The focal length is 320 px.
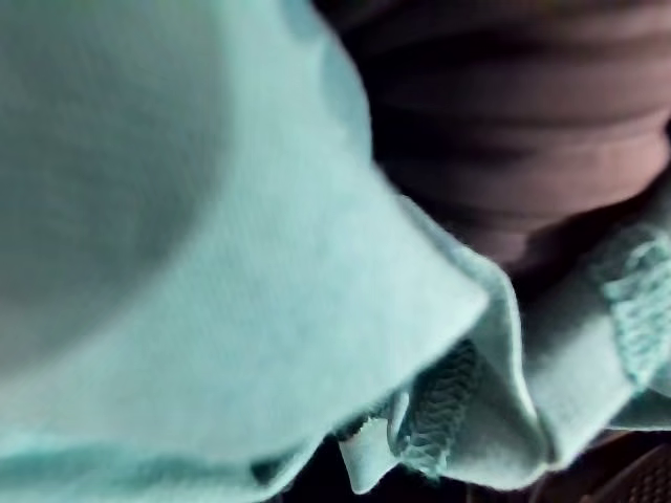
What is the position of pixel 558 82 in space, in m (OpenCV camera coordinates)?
(0.032, -0.027, 0.047)

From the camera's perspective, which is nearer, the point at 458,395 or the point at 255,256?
the point at 255,256

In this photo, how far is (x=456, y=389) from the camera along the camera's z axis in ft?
0.221

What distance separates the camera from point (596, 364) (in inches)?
2.49

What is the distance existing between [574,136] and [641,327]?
4.1 cm

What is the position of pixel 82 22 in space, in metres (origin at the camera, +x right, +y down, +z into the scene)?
(-0.028, -0.026, 0.034)

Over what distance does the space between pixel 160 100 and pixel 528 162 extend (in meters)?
0.056

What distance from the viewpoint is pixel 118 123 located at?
0.121ft

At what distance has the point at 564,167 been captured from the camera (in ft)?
0.182

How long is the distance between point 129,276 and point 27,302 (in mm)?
10

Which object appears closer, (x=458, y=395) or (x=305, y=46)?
(x=305, y=46)

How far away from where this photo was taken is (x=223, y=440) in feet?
0.164

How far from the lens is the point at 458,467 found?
0.068 meters

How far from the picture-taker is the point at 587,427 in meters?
0.062

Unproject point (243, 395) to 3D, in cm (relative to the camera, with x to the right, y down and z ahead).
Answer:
(-1.5, 2.0, 4.8)

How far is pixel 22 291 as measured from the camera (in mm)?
36

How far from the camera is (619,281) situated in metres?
0.061

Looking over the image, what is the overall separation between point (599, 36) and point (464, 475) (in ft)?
0.269

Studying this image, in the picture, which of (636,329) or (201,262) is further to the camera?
(636,329)

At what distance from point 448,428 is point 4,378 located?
73 mm
